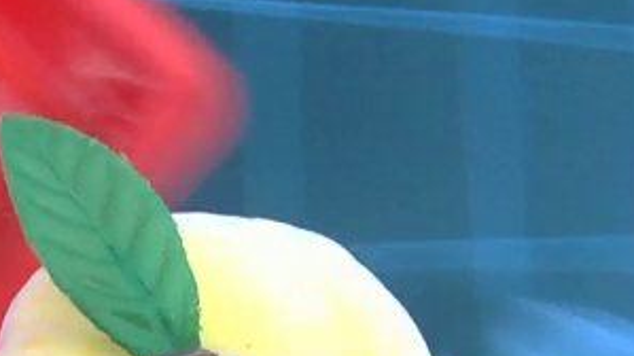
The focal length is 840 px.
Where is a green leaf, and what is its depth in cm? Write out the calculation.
Position in the image: (98, 223)
Edges: (28, 118), (179, 351)
Size in the image = sqrt((179 - 28)^2 + (351 - 118)^2) = 278 px
True size: about 3.4 cm
Distance from the camera = focal length * true size / size in the image = 840 * 3.4 / 278 = 10.3 cm
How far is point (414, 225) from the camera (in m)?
0.371
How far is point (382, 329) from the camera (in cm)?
11.9
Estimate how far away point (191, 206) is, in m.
0.342
